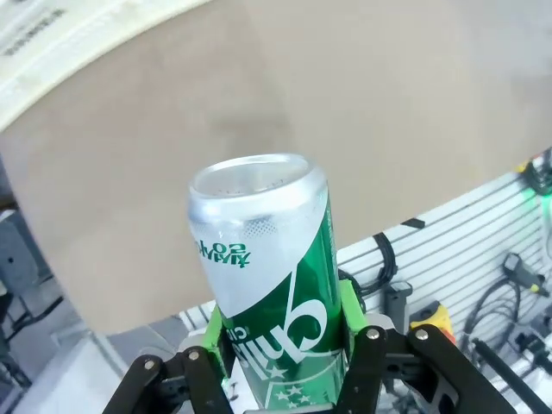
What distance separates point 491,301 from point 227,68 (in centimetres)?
74.3

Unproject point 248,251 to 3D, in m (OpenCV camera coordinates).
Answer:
(-0.009, 0.012, 0.094)

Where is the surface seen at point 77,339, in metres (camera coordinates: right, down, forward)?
(-1.078, 0.682, 1.335)

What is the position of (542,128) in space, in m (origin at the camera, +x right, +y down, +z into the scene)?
(0.443, -0.140, 0.377)

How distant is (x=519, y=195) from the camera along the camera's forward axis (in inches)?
21.86

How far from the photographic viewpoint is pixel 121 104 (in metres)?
0.33

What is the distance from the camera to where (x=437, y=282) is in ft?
1.91

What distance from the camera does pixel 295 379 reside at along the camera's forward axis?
11.7 cm

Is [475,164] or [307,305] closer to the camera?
[307,305]

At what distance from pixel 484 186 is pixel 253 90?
19.85 inches

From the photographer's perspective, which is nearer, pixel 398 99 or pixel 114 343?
pixel 398 99

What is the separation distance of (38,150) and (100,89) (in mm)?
126

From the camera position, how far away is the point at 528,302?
2.067 feet

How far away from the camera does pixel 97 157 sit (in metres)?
0.34

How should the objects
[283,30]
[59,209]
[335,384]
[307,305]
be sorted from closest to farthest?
[307,305]
[335,384]
[283,30]
[59,209]

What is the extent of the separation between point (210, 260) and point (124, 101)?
1.029 feet

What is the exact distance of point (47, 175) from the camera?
1.109ft

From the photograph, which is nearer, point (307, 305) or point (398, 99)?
point (307, 305)

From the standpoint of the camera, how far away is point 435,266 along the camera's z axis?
57.2 cm

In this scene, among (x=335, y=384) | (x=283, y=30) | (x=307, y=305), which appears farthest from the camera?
(x=283, y=30)

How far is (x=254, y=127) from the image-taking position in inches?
13.74

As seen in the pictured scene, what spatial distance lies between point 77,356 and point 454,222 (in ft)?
5.48

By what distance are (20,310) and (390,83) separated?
6.101 ft
